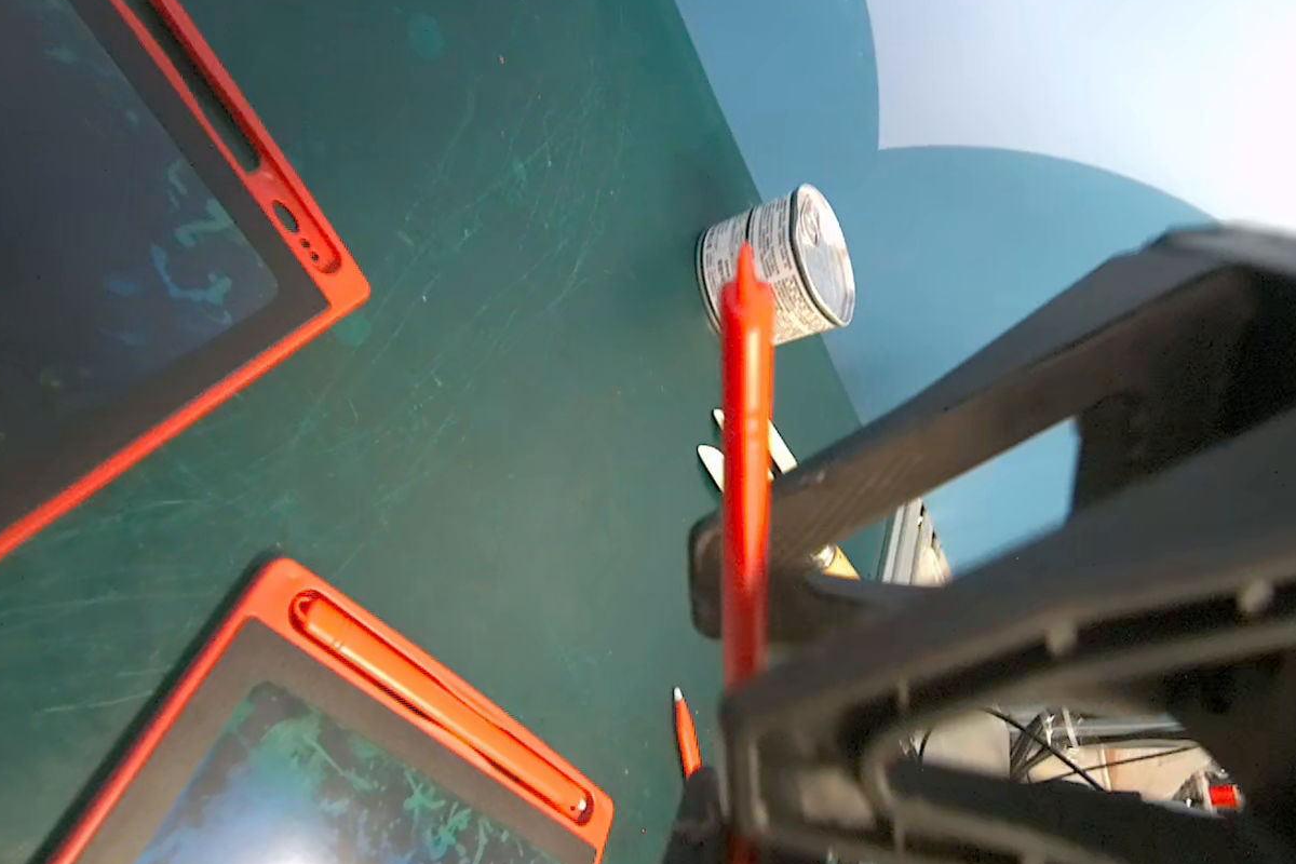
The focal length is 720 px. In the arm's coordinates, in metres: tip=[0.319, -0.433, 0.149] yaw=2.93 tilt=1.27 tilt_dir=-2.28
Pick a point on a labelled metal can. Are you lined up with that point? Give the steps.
Labelled metal can: pixel (790, 229)
Spot straight below the gripper: (739, 769)
Gap right in the image ~ 0.158 m
Gap up in the image ~ 0.227 m
Image right, in the arm's axes = (cos(yaw), sin(yaw)) = (cos(2.93), sin(2.93)) = (-0.978, 0.210)
Image up, in the arm's axes = (-sin(yaw), cos(yaw)) = (-0.210, -0.978)
Move = gap right * image right + gap up * image up = 0.158 * (-0.978, 0.210) + 0.227 * (-0.210, -0.978) = (-0.202, -0.189) m
Target = tip + move = (0.319, -0.433) + (-0.202, -0.189) = (0.117, -0.622) m
Length of the move = sqrt((-0.202)**2 + (-0.189)**2) = 0.277 m
Lined up (within 0.02 m)? 0.277 >= 0.02, so no
